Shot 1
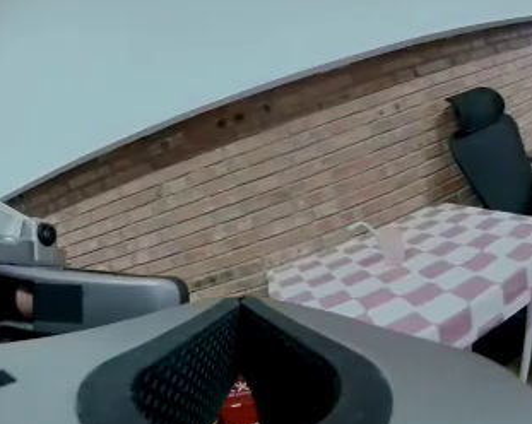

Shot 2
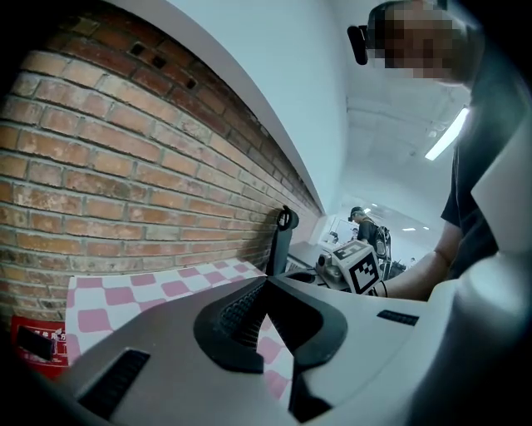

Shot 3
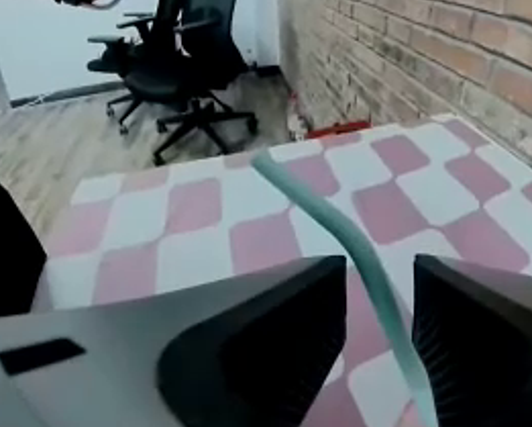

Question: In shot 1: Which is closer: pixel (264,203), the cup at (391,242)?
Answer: the cup at (391,242)

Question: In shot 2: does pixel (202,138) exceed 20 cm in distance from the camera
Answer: yep

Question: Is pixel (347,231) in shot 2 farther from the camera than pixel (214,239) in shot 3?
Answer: yep

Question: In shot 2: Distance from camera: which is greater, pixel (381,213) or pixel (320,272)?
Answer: pixel (381,213)

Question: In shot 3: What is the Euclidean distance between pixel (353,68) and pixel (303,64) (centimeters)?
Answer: approximately 85.3 cm

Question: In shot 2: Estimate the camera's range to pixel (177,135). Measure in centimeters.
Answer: approximately 28.4 cm

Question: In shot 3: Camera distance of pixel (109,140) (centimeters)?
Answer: approximately 208.4 cm

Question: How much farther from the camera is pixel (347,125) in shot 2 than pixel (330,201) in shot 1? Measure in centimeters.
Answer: 55.0 cm

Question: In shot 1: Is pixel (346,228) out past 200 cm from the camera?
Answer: nope

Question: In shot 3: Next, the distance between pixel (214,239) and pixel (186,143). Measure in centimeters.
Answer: approximately 170.2 cm

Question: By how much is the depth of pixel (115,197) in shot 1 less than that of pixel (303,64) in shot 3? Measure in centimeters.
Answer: 63.5 cm

